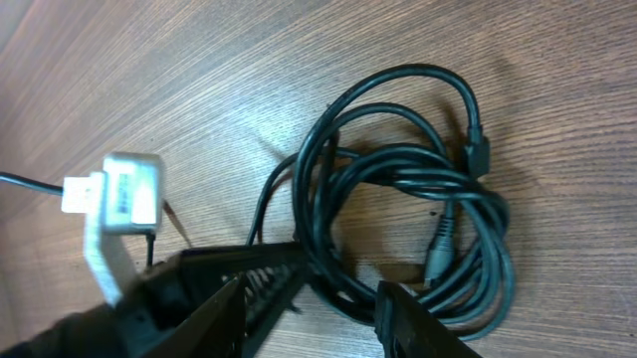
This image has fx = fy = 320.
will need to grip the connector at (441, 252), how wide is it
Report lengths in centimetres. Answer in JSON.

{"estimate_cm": 1.4}

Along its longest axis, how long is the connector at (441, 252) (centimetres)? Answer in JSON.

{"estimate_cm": 3.8}

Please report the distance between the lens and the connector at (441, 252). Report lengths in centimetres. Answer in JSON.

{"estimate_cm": 18.3}

